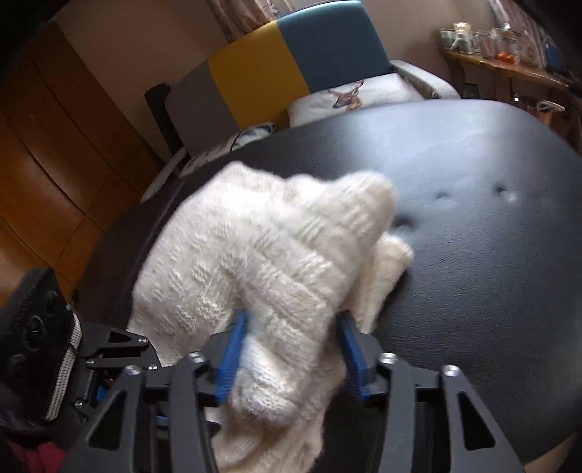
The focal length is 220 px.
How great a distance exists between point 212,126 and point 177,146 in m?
0.329

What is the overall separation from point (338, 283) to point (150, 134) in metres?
1.823

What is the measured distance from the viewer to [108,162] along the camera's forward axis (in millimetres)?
1027

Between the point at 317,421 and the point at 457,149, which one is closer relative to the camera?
the point at 317,421

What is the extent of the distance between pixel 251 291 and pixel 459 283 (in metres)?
0.143

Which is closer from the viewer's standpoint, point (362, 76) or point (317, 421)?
point (317, 421)

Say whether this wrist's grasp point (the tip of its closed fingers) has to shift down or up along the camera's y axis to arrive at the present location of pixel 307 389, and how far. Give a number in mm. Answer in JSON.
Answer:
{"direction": "down", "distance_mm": 40}

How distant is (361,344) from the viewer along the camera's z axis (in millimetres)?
86

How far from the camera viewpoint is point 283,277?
0.389ft

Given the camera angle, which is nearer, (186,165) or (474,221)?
(474,221)

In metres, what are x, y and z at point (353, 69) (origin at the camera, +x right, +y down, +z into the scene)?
(0.247, -0.719, 0.620)

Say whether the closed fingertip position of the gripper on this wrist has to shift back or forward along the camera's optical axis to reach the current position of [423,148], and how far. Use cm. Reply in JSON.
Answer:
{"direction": "forward", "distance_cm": 8.8}

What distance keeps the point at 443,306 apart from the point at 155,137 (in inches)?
72.68

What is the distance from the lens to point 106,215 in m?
1.042

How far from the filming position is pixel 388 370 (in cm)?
6.9

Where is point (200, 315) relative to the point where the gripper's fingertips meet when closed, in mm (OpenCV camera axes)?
(-64, 6, 14)

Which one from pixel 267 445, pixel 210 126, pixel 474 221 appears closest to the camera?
pixel 267 445

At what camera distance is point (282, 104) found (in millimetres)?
806

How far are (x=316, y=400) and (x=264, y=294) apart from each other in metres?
0.071

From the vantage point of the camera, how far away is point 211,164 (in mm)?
503

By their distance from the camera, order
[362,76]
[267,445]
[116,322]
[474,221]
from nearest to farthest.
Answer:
[267,445], [474,221], [116,322], [362,76]

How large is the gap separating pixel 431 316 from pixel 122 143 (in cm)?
180.8

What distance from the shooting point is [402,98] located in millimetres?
494

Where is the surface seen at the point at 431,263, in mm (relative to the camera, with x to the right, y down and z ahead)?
(108, 7, 145)

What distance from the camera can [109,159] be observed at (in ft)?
3.382

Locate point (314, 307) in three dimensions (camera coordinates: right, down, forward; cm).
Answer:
(1.2, 2.6, 10.7)

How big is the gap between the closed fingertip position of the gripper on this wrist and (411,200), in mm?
155
